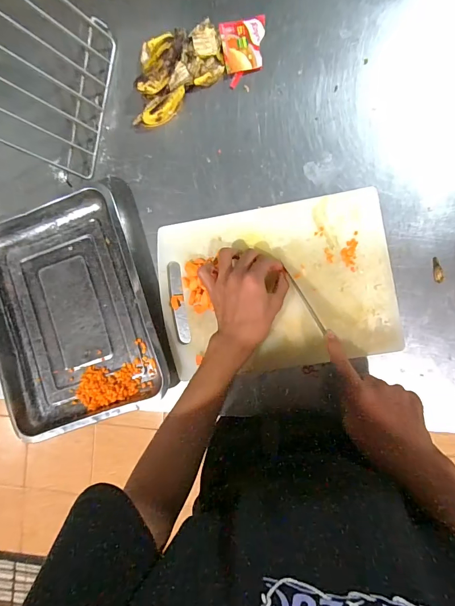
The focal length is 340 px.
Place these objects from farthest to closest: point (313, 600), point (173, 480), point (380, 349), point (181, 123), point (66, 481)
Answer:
point (66, 481) > point (181, 123) > point (380, 349) > point (173, 480) > point (313, 600)

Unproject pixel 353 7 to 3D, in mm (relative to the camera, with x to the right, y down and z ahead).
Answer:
(187, -438, 507)

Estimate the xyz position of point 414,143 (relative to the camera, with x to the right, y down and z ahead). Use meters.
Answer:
(0.275, -0.235, 0.503)

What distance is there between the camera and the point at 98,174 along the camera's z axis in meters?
0.55

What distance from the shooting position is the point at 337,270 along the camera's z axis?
49.9 cm

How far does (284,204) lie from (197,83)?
236mm

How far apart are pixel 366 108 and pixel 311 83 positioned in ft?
0.29

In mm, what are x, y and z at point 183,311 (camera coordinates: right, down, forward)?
(-68, 14, 533)

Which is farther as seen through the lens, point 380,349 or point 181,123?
point 181,123

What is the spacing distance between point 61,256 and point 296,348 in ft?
1.31

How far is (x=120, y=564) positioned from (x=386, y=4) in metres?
1.41

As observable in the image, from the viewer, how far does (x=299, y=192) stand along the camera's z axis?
0.51m

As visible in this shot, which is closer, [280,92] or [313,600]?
[313,600]

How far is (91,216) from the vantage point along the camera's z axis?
21.34 inches

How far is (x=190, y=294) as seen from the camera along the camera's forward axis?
518 mm

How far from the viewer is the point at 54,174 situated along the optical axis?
552 millimetres

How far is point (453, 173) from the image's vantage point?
0.49m

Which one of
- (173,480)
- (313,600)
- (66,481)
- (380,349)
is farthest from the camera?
(66,481)

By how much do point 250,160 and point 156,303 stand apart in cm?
26.5

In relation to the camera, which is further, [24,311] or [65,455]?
[65,455]

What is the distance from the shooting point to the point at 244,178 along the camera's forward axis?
52.1 cm

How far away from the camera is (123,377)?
1.737 ft

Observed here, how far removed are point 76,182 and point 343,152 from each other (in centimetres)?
41.4
